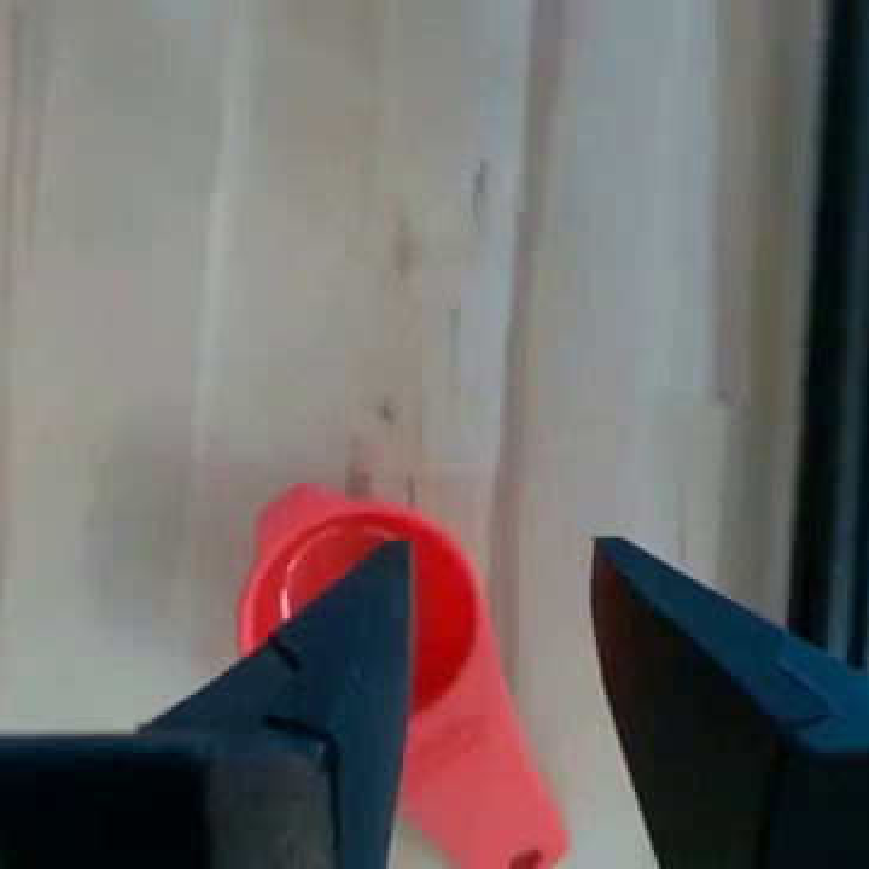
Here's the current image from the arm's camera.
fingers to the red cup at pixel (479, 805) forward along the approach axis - 7 centimetres
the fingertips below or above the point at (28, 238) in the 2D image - below
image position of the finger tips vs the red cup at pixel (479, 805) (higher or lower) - higher
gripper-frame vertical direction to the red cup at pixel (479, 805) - down
